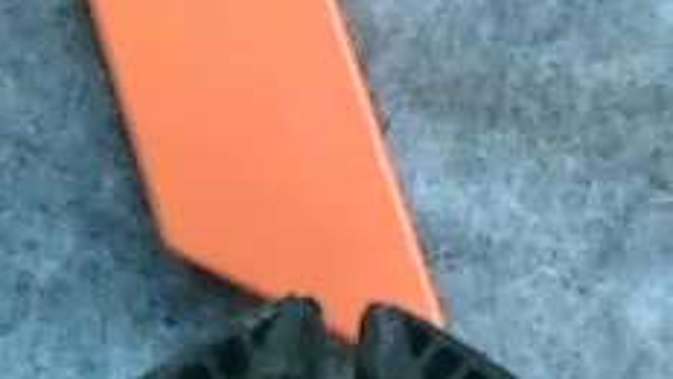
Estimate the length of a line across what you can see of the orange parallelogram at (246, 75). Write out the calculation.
Physical size ≈ 2.5 cm
Edges: (122, 117), (352, 41)
Size in pixels = √((352 − 122)² + (117 − 41)²) = 242 px
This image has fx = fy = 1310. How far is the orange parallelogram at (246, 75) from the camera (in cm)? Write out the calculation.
Depth = focal length × physical size / size in pixels = 1310 × 2.5 / 242 = 13.5 cm
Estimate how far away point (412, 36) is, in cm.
15.1
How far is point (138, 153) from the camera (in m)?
0.136
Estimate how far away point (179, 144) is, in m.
0.137
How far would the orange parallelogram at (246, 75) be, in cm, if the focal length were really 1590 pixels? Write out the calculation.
Depth = focal length × physical size / size in pixels = 1590 × 2.5 / 242 = 16.4 cm
